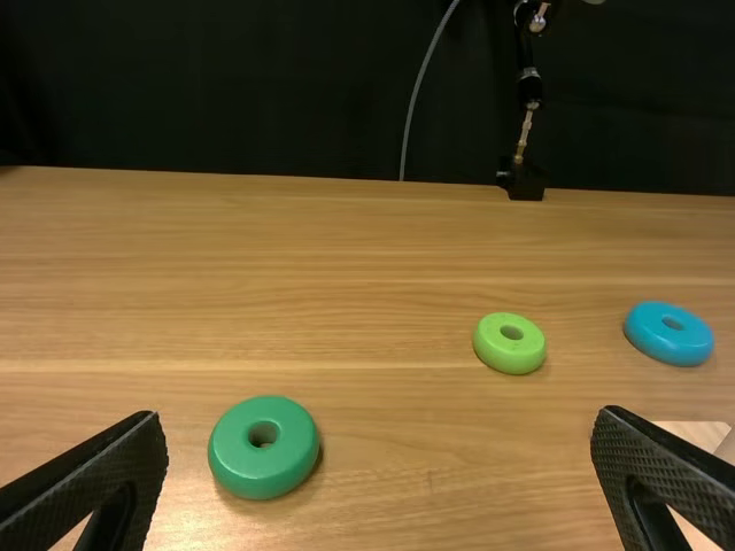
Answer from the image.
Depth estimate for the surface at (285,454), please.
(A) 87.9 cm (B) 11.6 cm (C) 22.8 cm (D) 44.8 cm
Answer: C
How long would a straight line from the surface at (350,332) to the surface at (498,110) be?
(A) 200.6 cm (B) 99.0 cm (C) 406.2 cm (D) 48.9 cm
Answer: D
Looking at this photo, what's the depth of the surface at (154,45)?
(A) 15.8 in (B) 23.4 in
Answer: B
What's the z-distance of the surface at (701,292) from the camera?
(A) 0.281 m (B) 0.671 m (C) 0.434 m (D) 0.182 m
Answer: C
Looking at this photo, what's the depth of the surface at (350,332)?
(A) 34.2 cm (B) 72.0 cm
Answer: A
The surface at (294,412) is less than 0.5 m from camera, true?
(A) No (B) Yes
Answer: B
